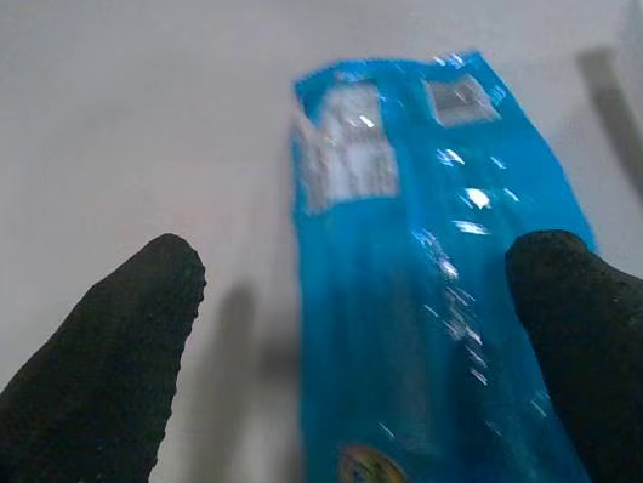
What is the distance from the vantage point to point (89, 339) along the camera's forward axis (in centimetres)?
6.8

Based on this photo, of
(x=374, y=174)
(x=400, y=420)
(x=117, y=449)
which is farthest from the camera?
(x=374, y=174)

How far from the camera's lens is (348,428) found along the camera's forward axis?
105 mm

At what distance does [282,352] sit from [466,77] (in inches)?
4.08

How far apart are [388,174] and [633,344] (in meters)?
0.081

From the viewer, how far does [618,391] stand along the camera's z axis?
6.8 centimetres

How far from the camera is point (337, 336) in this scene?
0.375 feet

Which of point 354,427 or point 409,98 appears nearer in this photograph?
point 354,427

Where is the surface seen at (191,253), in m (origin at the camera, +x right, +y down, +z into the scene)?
(-0.026, 0.002, 0.099)

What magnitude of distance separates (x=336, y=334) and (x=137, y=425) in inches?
2.04

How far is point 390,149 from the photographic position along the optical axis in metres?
0.143

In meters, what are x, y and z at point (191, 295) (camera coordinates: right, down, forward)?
(-0.026, 0.011, 0.098)

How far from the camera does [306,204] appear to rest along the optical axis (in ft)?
0.472

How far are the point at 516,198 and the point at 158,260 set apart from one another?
3.55 inches

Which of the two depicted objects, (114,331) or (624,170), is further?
(624,170)

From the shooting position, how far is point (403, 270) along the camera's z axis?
0.393 feet

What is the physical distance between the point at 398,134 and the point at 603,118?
0.079 metres

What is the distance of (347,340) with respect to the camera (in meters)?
0.113

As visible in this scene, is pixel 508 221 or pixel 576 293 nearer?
pixel 576 293

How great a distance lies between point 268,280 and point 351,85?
68 millimetres

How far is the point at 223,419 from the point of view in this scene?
0.132 metres

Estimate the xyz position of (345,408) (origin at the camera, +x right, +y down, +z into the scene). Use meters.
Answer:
(0.005, 0.035, 0.107)

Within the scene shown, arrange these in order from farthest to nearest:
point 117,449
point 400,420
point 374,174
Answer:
point 374,174 > point 400,420 > point 117,449
